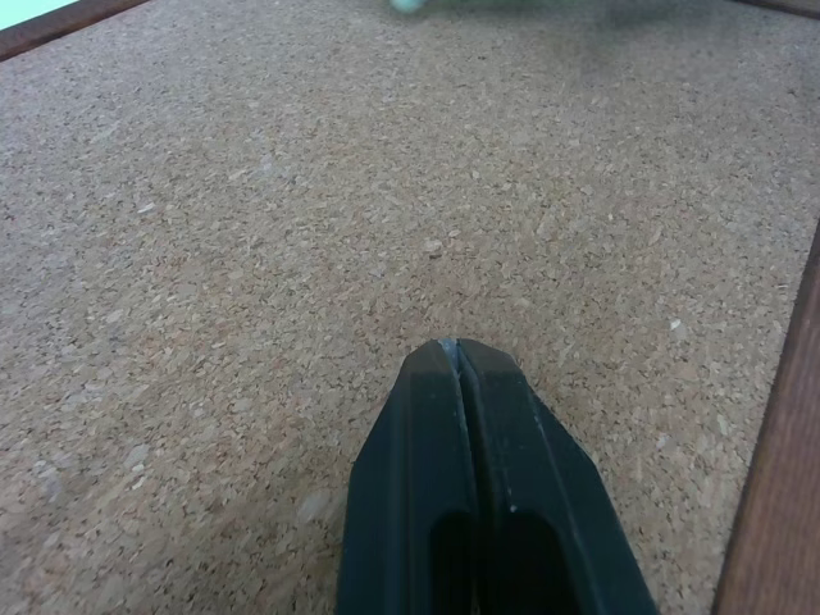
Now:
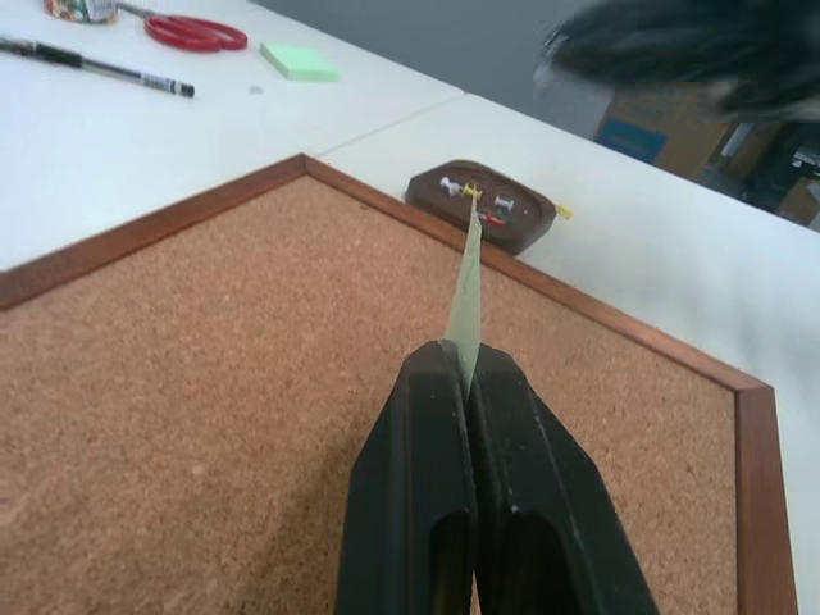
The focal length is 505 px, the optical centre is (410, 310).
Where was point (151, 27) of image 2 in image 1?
out of view
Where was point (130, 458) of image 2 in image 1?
[197, 99]
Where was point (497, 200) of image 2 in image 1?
out of view
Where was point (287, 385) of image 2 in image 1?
[335, 51]
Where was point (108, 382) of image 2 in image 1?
[176, 58]
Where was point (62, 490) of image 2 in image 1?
[146, 118]
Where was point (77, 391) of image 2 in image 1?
[152, 65]
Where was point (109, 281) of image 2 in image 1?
[172, 0]
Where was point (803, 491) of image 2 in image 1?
out of view
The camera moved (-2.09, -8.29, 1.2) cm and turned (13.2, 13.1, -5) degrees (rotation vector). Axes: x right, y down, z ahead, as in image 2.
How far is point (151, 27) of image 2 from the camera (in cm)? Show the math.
Same point in image 1: out of view, so can't triangulate
Estimated depth ≈ 47.4 cm
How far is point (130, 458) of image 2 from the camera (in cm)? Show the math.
Same point in image 1: (197, 99)
Lens distortion: small
Corrected for the turn = (197, 99) rotated by (-13.2, -13.1, 5) degrees = (83, 185)
Parallax in y = 185 - 458 = -273 px
Pixels from centre = 185 - 310 = -125 px
Depth = (focal length × move down - pixels from centre × move ahead) / parallax = (505 × (-8.29) - (-125) × 1.2) / (-273) = (-4186.45 - (-150)) / (-273) = -4036.45 / (-273) = 14.8 cm
